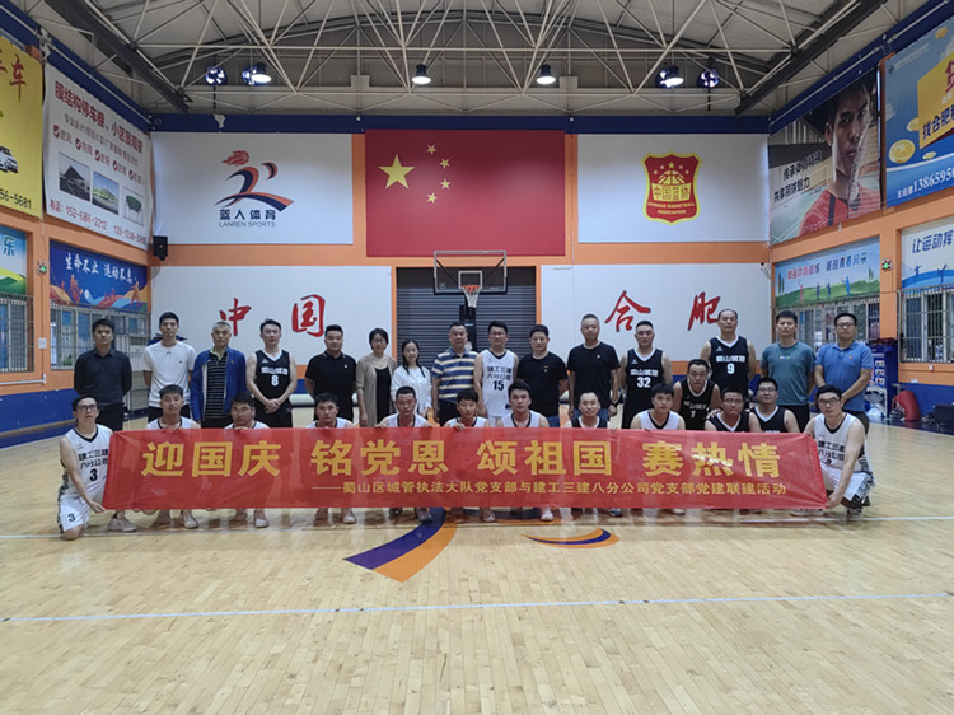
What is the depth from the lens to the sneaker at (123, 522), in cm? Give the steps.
Edge pixels: (107, 526), (136, 526)
Real size parallel to the image plane ≈ 24.3 cm
Size in pixels = 136 - 107 = 29 px
Focal length ≈ 740 px
Distance from the camera = focal length * real size / size in pixels = 740 * 24.3 / 29 = 620.1 cm
